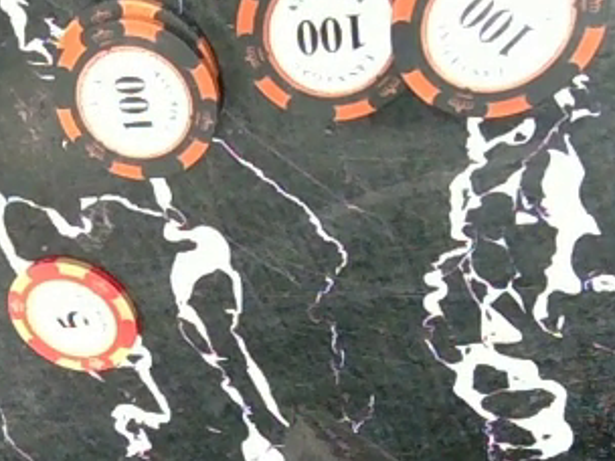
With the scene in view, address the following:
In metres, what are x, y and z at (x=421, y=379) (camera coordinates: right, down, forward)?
(0.030, 0.040, 0.245)

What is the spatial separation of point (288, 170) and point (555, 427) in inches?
4.01

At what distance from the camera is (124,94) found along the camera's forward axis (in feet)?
0.67

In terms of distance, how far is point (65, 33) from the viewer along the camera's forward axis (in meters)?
0.20

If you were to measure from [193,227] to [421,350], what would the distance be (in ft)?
0.23

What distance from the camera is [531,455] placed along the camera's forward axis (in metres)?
0.25

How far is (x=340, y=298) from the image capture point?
0.769ft

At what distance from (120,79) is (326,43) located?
4.7 cm

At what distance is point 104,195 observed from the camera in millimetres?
227

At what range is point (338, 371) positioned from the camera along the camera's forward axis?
0.25 m

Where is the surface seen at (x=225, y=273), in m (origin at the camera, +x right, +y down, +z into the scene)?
(-0.022, 0.012, 0.235)

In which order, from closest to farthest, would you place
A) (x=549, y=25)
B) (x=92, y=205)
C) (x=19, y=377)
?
(x=549, y=25) → (x=92, y=205) → (x=19, y=377)

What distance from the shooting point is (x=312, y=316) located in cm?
23.9

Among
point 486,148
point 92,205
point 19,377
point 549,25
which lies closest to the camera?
point 549,25

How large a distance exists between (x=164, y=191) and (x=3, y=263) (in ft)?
0.19

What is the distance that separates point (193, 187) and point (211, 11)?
4.5cm

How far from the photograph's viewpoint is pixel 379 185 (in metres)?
0.21

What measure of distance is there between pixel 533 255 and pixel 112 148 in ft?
0.34

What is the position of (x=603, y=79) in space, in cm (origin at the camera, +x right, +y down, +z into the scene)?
(5.7, -2.9, 19.6)

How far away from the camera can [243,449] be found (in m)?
0.27

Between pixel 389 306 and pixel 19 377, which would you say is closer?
pixel 389 306

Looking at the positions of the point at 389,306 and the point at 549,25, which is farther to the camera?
the point at 389,306
